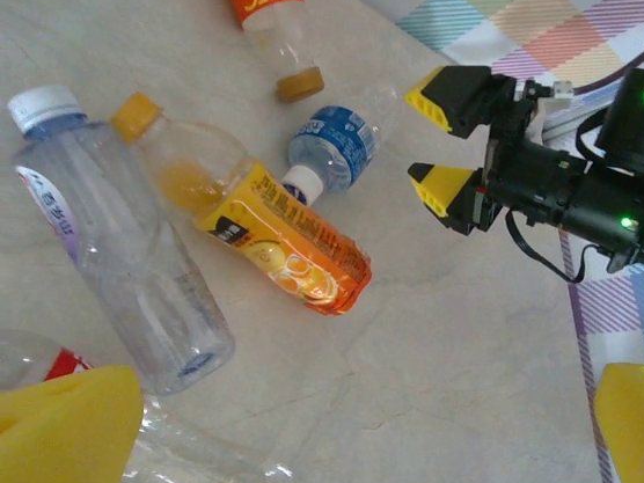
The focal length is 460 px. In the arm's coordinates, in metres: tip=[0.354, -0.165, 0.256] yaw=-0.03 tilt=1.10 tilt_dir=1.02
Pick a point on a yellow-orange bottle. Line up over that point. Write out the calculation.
Yellow-orange bottle: pixel (204, 172)
Spot straight below the gripper: (63, 410)
Offset right in the image ~ 0.034 m
Offset up in the image ~ 0.140 m
Image right, in the arm's axes = (cos(yaw), sin(yaw)) = (cos(-0.03), sin(-0.03)) = (1.000, -0.030)
Image up, in the arm's axes = (-sin(yaw), cos(yaw)) = (0.030, 1.000)
Move = offset right * image right + offset up * image up = 0.034 * (1.000, -0.030) + 0.140 * (0.030, 1.000) = (0.038, 0.139) m
Goal = tip + move = (0.354, -0.165) + (0.038, 0.139) = (0.392, -0.026) m
Distance to move = sqrt(0.038**2 + 0.139**2) = 0.144 m
Lined up already (within 0.02 m)? 0.144 >= 0.02, so no
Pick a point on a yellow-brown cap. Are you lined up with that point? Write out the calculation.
Yellow-brown cap: pixel (140, 111)
Spot straight below the gripper: (63, 410)
Offset right in the image ~ -0.011 m (measured parallel to the ground, though from here the point appears right of the landing spot)
Offset up in the image ~ 0.166 m
Image right, in the arm's axes = (cos(yaw), sin(yaw)) = (cos(-0.03), sin(-0.03)) = (1.000, -0.030)
Image up, in the arm's axes = (-sin(yaw), cos(yaw)) = (0.030, 1.000)
Move = offset right * image right + offset up * image up = -0.011 * (1.000, -0.030) + 0.166 * (0.030, 1.000) = (-0.006, 0.166) m
Goal = tip + move = (0.354, -0.165) + (-0.006, 0.166) = (0.348, 0.001) m
Distance to move = sqrt((-0.006)**2 + 0.166**2) = 0.166 m
Lined up (within 0.02 m)? 0.166 >= 0.02, so no
